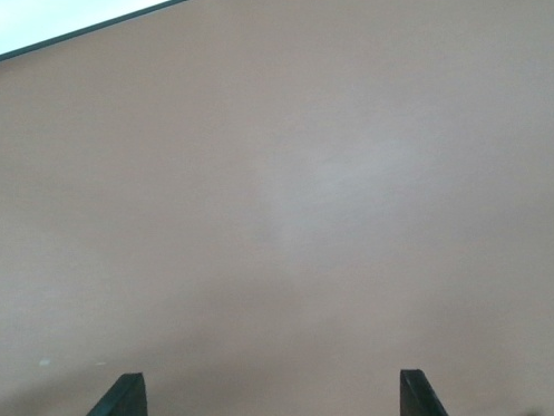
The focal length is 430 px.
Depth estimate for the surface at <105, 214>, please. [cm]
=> 54.7 centimeters
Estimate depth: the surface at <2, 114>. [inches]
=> 21.8 inches
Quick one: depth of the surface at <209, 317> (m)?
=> 0.539 meters
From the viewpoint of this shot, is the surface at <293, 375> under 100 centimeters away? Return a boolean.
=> true
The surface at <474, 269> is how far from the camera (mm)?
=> 537 millimeters
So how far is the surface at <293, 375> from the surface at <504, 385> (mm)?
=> 273 millimeters
